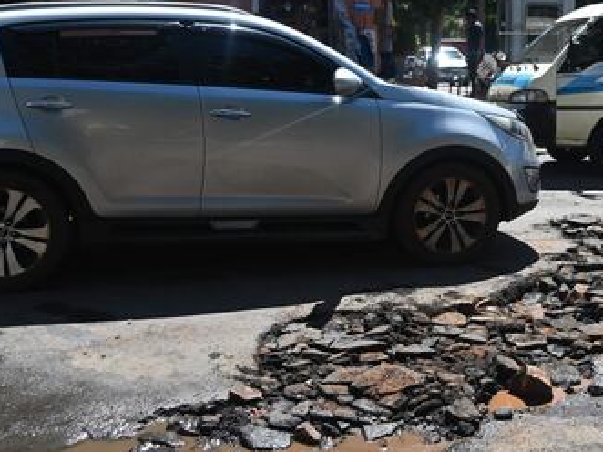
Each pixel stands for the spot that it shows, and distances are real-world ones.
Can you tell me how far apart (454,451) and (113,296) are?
2848mm

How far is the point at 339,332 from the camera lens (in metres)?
5.26

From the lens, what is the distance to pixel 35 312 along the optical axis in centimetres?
579

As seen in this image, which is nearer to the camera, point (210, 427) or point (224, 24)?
point (210, 427)

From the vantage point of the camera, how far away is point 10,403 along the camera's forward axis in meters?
4.47

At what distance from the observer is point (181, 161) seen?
6.16m

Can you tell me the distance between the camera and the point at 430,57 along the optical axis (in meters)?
24.3

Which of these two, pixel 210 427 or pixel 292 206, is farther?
pixel 292 206

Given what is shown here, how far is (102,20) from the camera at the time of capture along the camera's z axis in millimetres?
6233

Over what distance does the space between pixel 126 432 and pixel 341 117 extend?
2.85 meters

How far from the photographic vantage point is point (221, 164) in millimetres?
6207

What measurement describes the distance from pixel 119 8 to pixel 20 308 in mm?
1988

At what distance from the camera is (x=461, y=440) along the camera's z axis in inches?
158

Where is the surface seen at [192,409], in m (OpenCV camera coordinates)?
(-0.47, 0.79, 4.34)

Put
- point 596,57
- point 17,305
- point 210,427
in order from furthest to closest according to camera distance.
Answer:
point 596,57
point 17,305
point 210,427

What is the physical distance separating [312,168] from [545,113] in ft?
18.2

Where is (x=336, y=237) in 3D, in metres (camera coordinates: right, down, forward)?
(0.23, 0.08, 6.44)

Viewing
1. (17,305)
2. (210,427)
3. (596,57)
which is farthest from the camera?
(596,57)

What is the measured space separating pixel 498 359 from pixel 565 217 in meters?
3.92

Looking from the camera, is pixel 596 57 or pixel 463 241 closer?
pixel 463 241

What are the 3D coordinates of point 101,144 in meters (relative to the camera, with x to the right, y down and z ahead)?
(-1.21, -0.50, 6.07)

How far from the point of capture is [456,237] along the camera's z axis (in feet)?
21.7

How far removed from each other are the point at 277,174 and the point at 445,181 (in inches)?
45.7
